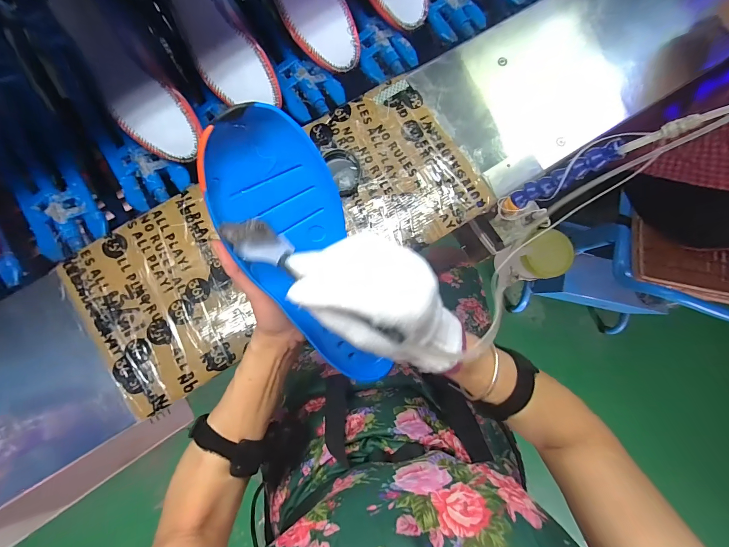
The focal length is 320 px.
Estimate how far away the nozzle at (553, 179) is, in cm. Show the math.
Opposite edges: (501, 212), (625, 143)
Actual size ≈ 17.6 cm
Size in the image = √((625 - 501)² + (212 - 143)²) = 142 px
Distance from the camera = focal length × actual size / size in the image = 320 × 17.6 / 142 = 39.7 cm
